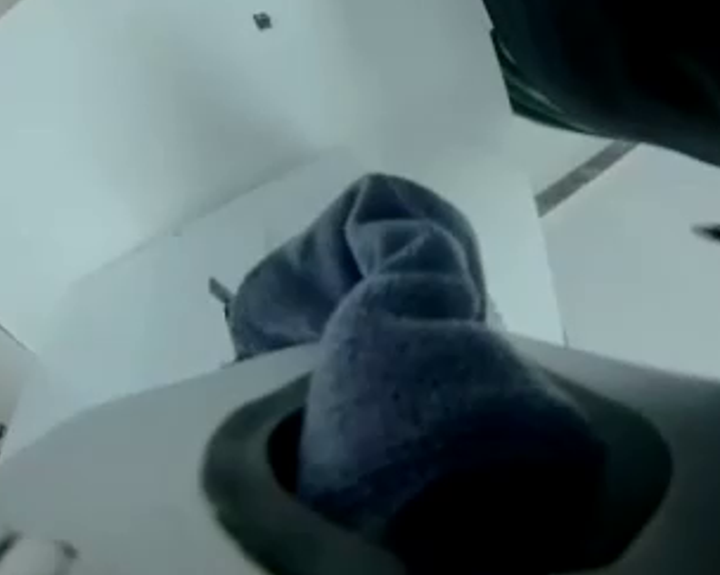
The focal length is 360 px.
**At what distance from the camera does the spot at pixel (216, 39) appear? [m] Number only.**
0.218

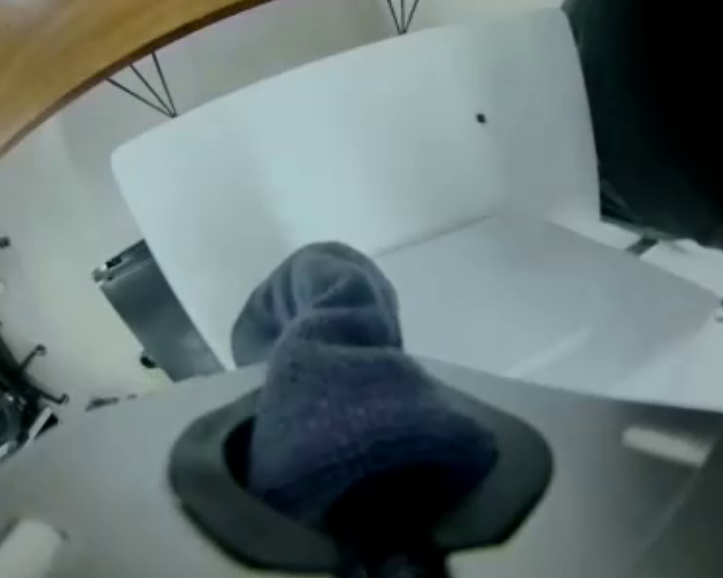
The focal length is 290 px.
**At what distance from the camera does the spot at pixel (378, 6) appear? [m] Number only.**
0.757

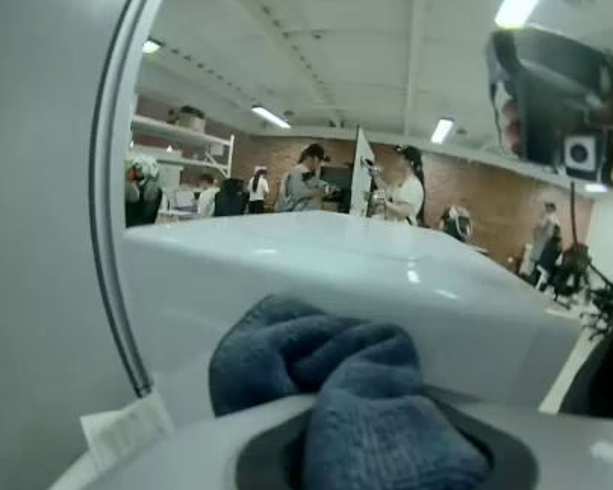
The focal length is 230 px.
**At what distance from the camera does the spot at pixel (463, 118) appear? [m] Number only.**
2.899

